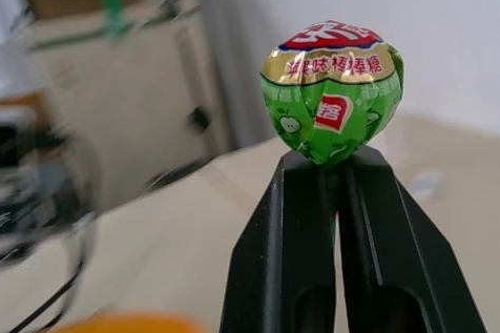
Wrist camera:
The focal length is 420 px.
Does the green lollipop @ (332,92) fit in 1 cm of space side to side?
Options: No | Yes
No
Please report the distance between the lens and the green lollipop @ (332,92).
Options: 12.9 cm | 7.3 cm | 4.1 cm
7.3 cm
